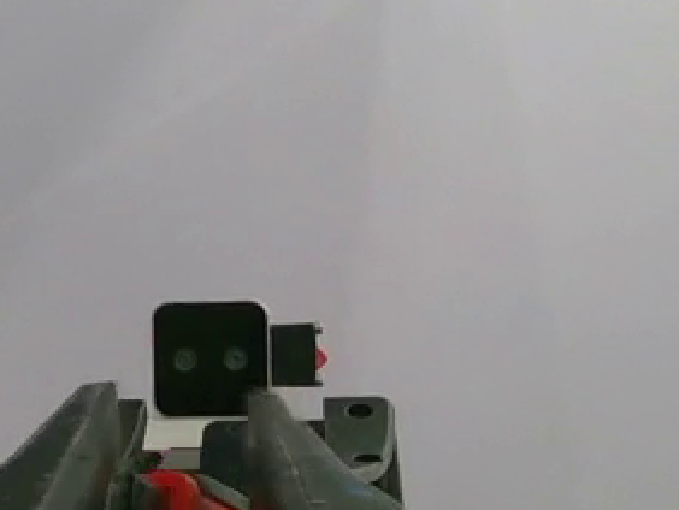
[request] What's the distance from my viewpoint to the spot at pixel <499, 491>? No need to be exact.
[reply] Approximately 71 cm
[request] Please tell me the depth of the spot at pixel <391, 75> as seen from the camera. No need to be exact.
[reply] Approximately 81 cm
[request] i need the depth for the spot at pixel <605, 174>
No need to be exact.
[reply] Approximately 79 cm
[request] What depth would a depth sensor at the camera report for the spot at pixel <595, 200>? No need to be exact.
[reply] Approximately 78 cm
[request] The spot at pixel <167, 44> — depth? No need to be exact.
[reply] Approximately 83 cm
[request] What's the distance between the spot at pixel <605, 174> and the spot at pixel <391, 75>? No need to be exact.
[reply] Approximately 19 cm
